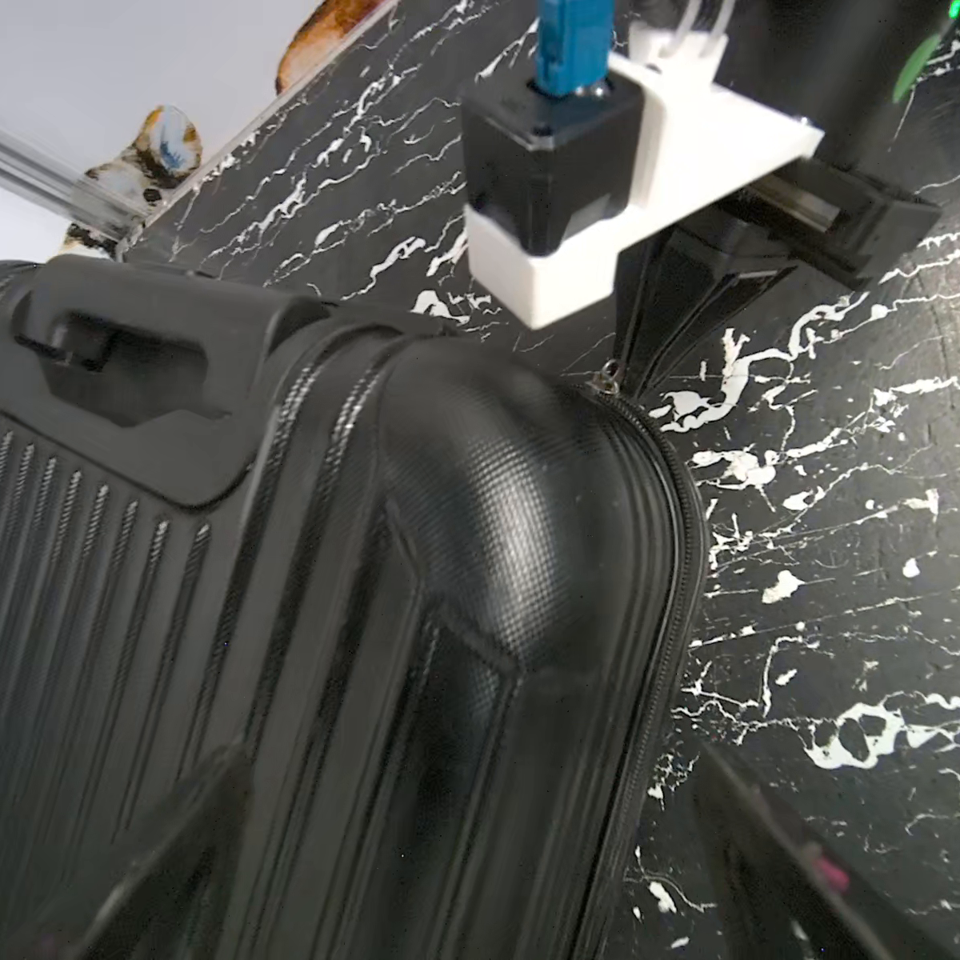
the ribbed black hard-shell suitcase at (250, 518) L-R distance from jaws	Left 6.9 cm
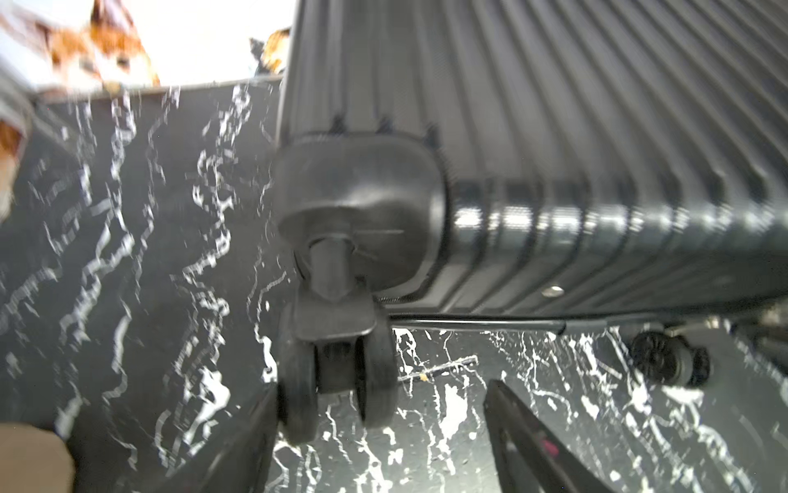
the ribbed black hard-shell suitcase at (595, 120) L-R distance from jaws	Right 9.4 cm
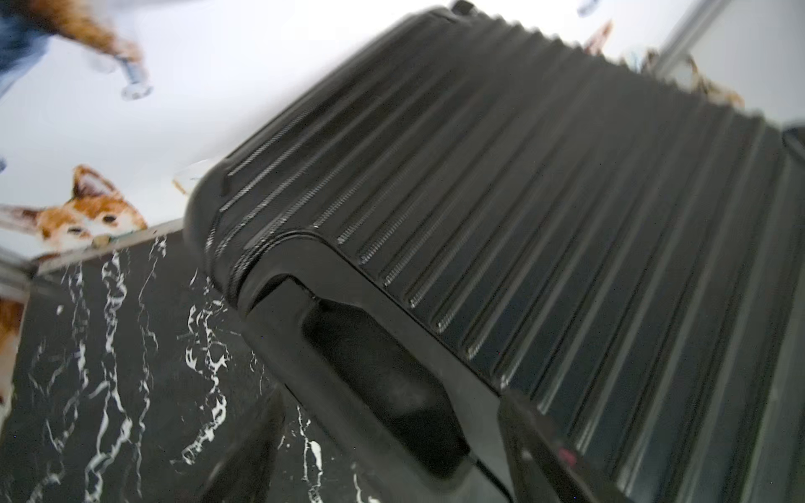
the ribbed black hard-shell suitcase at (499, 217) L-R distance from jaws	Right 6.1 cm
